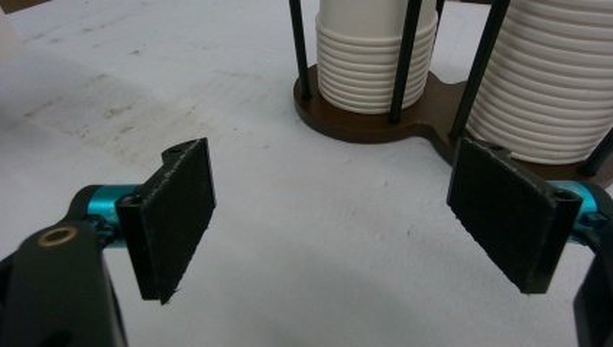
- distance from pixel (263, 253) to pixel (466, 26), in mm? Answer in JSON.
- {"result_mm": 291}
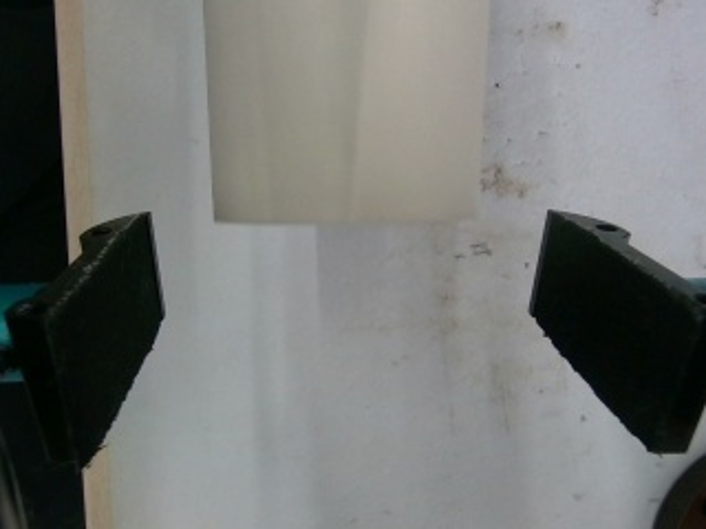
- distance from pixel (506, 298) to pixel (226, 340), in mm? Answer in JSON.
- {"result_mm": 120}
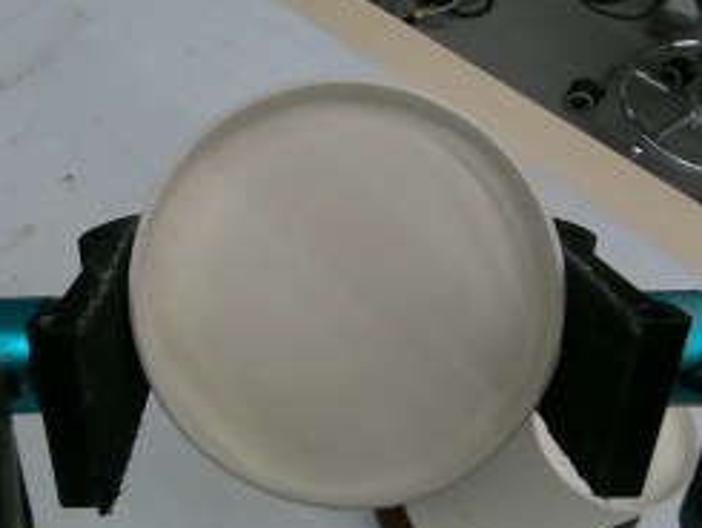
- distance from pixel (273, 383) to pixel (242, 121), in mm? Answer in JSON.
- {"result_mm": 42}
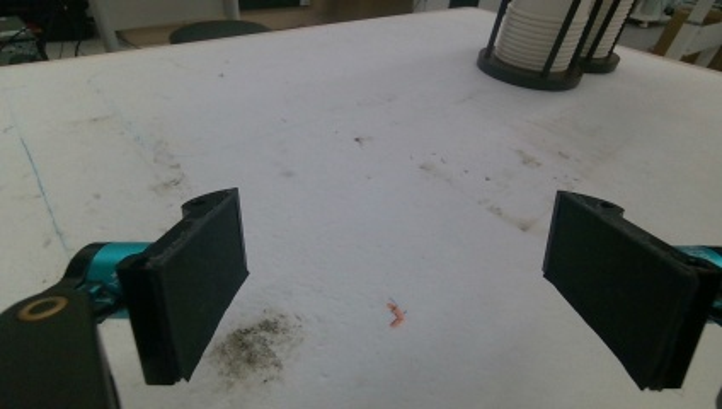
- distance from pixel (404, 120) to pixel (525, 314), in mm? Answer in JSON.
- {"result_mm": 175}
